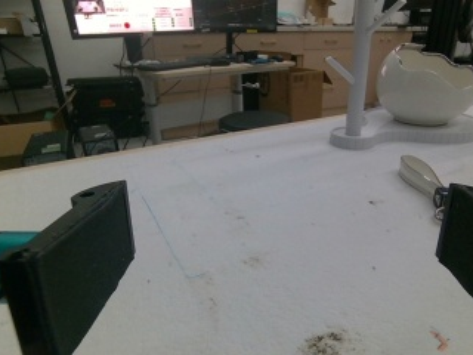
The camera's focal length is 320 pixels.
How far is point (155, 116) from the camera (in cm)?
179.1
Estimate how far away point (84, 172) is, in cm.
35.3
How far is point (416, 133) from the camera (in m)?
0.427
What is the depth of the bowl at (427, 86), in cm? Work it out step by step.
Actual size: about 12.6 cm
Edges: (380, 70), (469, 107)
Size in pixels = sqrt((469 - 380)^2 + (107 - 70)^2) = 96 px
Depth = focal length * actual size / size in pixels = 320 * 12.6 / 96 = 42.0 cm
